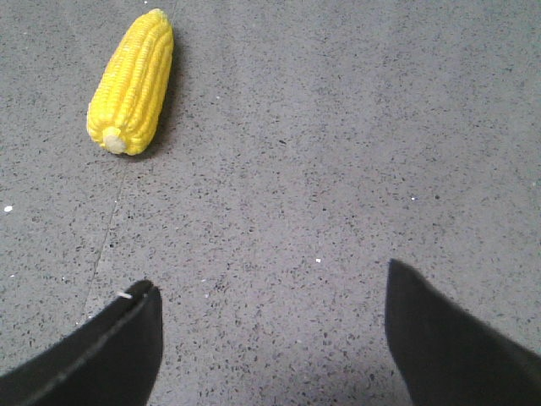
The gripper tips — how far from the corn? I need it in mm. ~237 millimeters
